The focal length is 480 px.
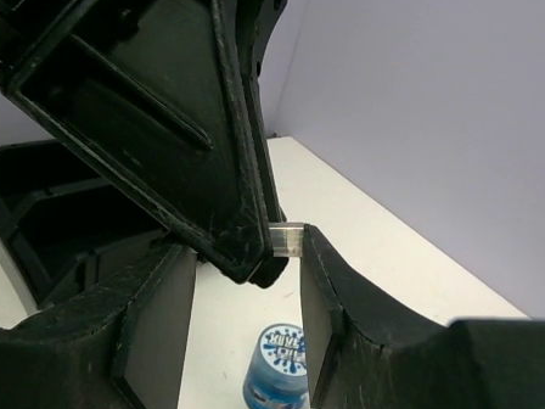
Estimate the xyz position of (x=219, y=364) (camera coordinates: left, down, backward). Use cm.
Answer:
(5.7, 16.9, -51.7)

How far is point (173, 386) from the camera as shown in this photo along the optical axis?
0.116 metres

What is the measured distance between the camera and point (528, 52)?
63.1cm

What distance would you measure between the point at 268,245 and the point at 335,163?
32.77 inches

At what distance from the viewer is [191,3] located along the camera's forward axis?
13.8 cm

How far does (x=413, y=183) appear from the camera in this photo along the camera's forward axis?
2.691ft

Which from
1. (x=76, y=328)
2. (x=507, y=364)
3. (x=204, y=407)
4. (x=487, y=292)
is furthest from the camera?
(x=487, y=292)

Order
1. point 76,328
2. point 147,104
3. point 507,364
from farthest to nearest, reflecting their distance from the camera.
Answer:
1. point 147,104
2. point 76,328
3. point 507,364

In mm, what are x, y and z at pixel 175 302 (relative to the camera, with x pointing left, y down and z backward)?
(23, 23, -116)

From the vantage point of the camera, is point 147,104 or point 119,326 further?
point 147,104

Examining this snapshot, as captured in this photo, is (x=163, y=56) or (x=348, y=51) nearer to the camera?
(x=163, y=56)

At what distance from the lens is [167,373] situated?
108mm

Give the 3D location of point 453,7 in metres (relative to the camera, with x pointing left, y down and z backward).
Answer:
(-0.269, -0.292, -0.694)

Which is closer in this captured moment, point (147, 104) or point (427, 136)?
point (147, 104)

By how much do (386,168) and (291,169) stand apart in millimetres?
176

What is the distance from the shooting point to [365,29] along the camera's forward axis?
82.3 cm

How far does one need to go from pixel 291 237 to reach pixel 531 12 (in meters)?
0.643

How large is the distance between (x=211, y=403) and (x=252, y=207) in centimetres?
40.5

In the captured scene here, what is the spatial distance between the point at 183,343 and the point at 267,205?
0.151 ft

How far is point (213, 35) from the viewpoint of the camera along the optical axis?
0.442 feet

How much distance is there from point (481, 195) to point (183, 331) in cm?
69.5

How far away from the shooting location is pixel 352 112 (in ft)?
2.910

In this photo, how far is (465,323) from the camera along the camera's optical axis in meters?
0.036
